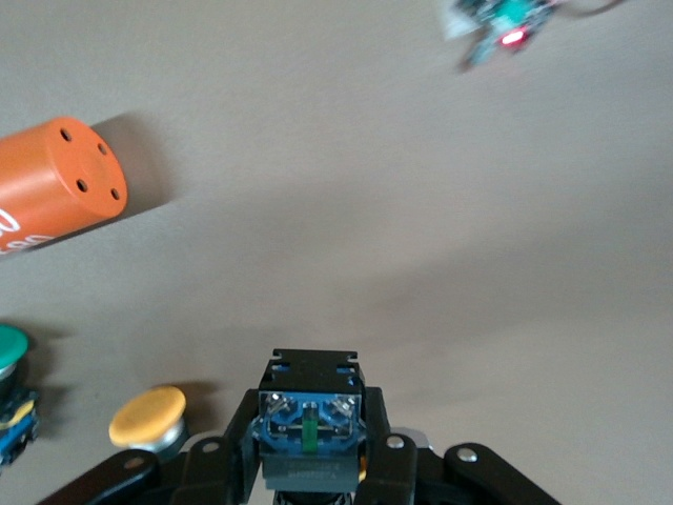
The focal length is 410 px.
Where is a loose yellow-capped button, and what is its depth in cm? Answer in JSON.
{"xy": [148, 418], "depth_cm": 21.2}
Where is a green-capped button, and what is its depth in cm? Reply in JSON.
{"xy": [11, 358], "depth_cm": 20.8}
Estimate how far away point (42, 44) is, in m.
0.182
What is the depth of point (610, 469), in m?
0.246
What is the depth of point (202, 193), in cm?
20.1
